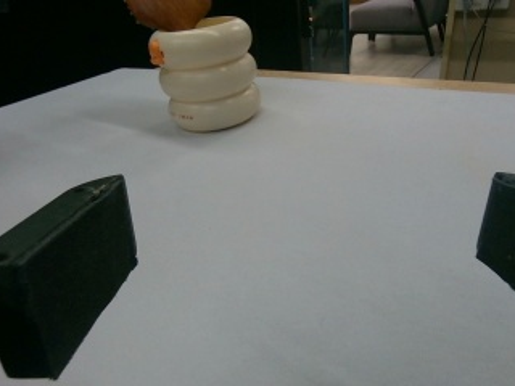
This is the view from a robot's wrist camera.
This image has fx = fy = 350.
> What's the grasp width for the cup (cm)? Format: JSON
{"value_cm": 9.8}
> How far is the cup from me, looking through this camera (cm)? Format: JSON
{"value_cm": 33.5}
